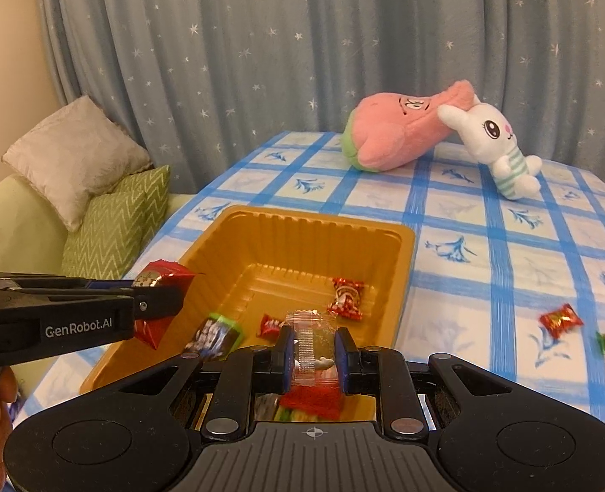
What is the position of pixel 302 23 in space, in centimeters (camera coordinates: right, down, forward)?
(-0.5, -52.2, 60.5)

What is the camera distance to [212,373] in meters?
0.08

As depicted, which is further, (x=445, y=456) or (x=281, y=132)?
(x=281, y=132)

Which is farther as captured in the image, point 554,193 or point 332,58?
point 332,58

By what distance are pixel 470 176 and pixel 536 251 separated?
8.31 inches

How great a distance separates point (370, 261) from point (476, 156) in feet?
0.83

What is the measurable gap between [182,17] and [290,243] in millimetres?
772

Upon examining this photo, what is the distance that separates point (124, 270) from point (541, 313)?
2.976ft

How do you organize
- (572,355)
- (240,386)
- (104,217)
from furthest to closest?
(104,217) > (572,355) > (240,386)

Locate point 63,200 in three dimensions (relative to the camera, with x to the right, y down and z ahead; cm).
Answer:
(-75.0, -15.2, 77.6)

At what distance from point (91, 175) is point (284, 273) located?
0.87 metres

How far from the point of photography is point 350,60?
0.64m

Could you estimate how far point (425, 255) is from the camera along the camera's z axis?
35.5 centimetres

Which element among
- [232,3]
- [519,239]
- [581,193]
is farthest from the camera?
[232,3]

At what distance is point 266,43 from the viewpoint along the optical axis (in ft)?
2.21

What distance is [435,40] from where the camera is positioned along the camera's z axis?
50.7 centimetres

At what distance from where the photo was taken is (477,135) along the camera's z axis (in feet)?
1.25

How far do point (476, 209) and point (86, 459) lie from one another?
48.8 cm

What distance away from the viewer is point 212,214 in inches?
19.01

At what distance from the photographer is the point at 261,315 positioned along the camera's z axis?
320mm

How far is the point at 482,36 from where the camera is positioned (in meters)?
0.45

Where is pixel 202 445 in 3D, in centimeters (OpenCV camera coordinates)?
(-2.0, 3.8, 5.0)

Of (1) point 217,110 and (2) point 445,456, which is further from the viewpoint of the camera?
(1) point 217,110
